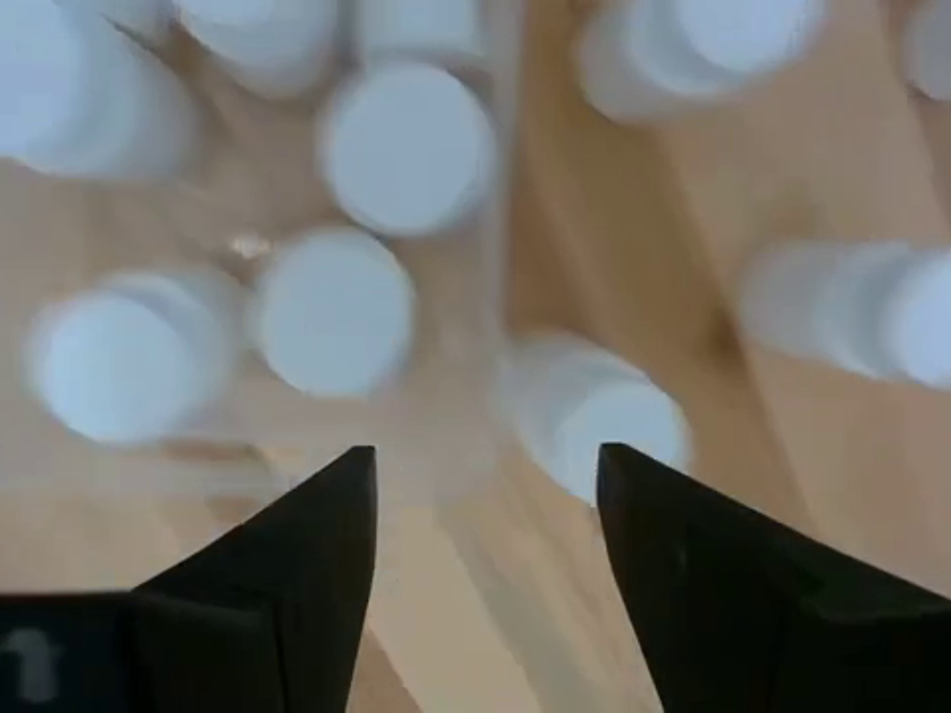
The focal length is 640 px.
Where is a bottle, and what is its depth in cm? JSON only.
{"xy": [896, 309], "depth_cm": 16.6}
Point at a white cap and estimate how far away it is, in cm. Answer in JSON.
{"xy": [407, 145], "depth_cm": 14.3}
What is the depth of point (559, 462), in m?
0.166
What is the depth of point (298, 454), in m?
0.232
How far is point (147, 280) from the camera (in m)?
0.156
